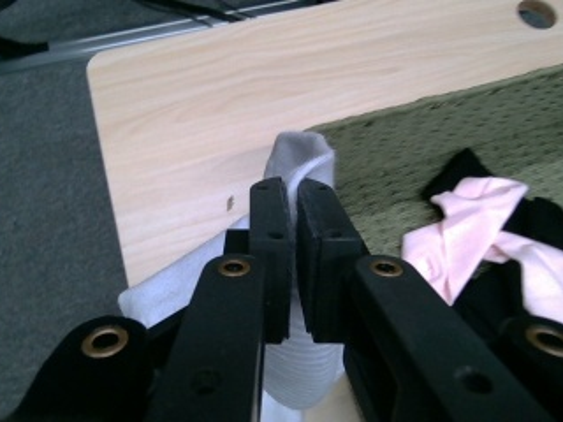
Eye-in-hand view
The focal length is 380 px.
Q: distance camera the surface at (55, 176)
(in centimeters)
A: 101.8 centimeters from the camera.
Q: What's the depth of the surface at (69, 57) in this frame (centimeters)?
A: 115.2 centimeters, roughly.
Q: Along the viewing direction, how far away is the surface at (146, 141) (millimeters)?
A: Roughly 391 millimeters.
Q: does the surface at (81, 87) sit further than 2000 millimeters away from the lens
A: No
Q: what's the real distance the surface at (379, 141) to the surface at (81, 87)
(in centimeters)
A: Straight line: 109.7 centimeters.
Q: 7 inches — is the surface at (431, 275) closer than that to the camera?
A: No
